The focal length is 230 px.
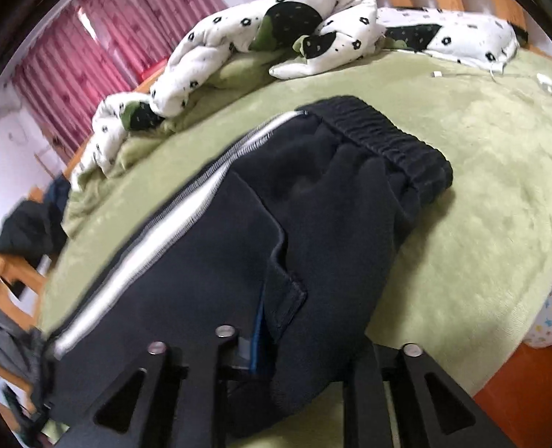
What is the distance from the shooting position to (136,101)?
59.1 cm

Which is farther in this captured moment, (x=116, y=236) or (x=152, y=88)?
(x=152, y=88)

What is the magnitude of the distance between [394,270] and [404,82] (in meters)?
0.32

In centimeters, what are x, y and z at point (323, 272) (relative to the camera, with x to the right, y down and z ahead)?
(2.1, 2.2, 9.7)

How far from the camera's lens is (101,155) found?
2.067 ft

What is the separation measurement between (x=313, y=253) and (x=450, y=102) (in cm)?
27.5

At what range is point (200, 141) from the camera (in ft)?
1.52

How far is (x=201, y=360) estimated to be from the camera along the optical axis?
0.06m

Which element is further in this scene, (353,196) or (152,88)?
(152,88)

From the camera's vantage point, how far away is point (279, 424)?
0.300ft

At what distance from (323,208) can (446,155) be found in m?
0.14

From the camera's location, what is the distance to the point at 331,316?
8.2cm

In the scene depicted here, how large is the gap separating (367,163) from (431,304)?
0.09 m

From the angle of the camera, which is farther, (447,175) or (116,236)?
(116,236)

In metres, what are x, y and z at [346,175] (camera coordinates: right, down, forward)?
(0.041, -0.028, 0.126)

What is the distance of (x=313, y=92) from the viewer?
14.27 inches

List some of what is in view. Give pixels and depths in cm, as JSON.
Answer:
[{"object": "ribbed elastic waistband", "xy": [377, 136], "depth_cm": 13.6}]

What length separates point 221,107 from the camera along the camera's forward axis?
0.60 m
